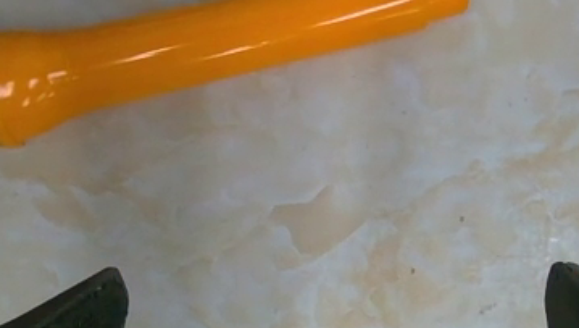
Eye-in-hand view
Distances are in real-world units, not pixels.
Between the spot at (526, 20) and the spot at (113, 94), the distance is 19.3 cm.
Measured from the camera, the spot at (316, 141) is 32.5 cm away.
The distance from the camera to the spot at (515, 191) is 32.7 cm.
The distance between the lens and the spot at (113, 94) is 29.3 cm.
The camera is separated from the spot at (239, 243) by 32.3 cm.
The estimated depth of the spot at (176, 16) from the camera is 29.4 cm.
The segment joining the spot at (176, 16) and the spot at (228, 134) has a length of 5.9 cm.
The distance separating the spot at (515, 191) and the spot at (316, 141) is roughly 9.8 cm.
